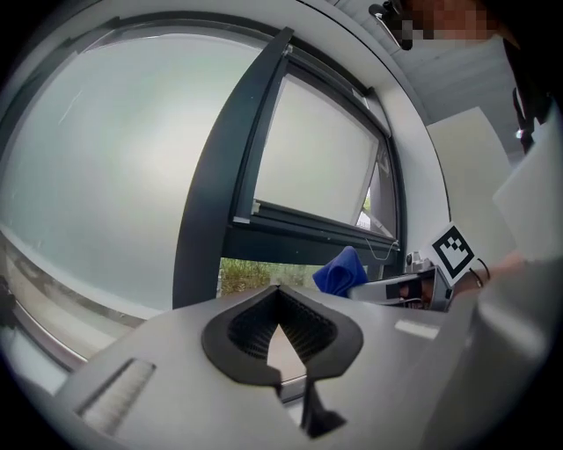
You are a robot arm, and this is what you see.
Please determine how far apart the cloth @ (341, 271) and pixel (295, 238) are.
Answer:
16.2 cm
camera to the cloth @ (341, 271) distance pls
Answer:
17.5 cm
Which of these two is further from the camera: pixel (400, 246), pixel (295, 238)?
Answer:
pixel (400, 246)
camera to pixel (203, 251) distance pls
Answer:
20.0 cm
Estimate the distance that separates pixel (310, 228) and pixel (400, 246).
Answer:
66.4 cm
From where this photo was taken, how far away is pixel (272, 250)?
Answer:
30.0 cm
